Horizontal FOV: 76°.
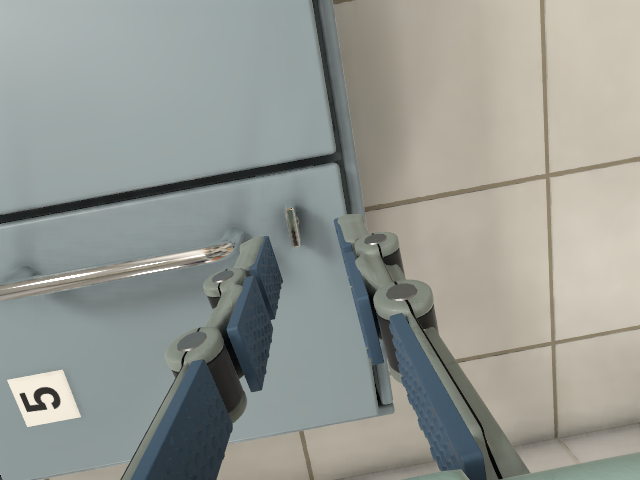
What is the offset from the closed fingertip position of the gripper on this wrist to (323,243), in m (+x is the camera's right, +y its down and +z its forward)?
(0.008, -0.010, 0.108)

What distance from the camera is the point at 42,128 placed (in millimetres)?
250

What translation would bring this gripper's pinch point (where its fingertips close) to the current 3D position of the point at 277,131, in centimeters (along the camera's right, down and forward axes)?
(-2.1, -8.1, 8.8)

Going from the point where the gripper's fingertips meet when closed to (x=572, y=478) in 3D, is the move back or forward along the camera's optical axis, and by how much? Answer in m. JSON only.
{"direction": "back", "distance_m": 0.130}

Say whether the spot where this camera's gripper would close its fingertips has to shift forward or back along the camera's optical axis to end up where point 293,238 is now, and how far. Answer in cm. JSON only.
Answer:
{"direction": "forward", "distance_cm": 8.3}

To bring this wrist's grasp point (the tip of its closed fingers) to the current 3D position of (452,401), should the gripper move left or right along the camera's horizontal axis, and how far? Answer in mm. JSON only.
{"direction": "right", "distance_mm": 29}

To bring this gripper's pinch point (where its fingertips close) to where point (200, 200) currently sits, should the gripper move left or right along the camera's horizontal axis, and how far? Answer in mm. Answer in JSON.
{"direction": "left", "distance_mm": 72}

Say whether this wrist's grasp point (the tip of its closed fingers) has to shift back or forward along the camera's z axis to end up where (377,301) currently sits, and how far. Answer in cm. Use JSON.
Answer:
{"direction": "back", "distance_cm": 6.0}

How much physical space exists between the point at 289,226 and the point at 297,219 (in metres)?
0.018

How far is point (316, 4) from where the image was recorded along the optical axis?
0.260m

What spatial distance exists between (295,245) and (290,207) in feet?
0.078

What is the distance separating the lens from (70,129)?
25.1 cm

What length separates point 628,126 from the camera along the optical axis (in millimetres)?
522

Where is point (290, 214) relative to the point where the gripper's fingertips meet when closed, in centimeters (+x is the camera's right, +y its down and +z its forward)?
(-1.3, -2.8, 7.9)

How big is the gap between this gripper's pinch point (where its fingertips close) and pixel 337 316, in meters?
0.130

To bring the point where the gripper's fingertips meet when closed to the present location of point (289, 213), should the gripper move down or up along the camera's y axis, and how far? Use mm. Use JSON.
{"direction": "up", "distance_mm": 29}

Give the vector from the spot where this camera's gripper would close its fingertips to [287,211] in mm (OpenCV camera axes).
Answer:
(-14, -30, 79)

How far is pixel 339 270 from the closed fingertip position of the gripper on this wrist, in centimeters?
11.5

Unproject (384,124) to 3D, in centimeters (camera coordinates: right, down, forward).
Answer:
(7.9, -14.2, 50.6)
